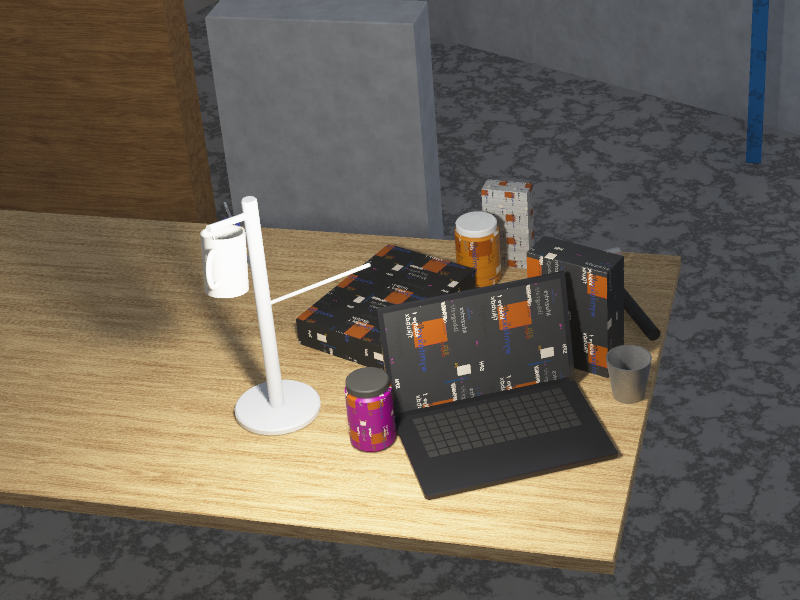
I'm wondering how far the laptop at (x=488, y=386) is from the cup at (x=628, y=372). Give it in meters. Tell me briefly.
Around 0.24 m, point to point.
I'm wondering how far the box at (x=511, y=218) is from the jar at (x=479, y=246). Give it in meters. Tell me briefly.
Around 0.10 m, point to point.
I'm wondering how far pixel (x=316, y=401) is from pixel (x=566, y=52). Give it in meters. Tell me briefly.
Around 3.35 m, point to point.
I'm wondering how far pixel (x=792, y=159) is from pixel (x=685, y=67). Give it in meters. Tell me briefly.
Around 0.54 m, point to point.
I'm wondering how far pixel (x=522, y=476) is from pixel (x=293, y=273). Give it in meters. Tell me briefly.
Around 0.79 m, point to point.
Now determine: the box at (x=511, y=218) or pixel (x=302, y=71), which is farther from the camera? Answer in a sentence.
The farther one is pixel (x=302, y=71).
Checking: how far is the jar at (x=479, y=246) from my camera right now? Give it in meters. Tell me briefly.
Roughly 3.12 m.
